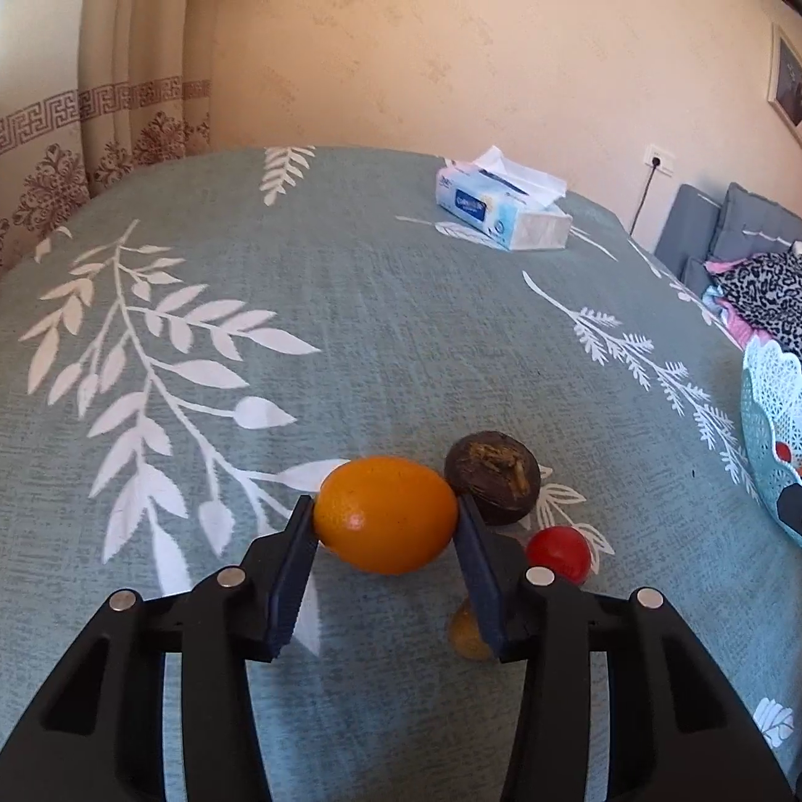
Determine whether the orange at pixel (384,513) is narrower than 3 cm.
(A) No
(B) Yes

A

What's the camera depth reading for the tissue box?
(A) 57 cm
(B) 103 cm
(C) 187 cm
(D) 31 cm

D

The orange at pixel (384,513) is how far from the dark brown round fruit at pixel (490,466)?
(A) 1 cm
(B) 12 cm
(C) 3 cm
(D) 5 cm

D

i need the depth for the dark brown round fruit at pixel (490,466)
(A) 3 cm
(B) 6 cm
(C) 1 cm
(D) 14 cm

D

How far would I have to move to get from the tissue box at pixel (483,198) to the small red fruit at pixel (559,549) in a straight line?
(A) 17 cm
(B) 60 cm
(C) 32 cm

C

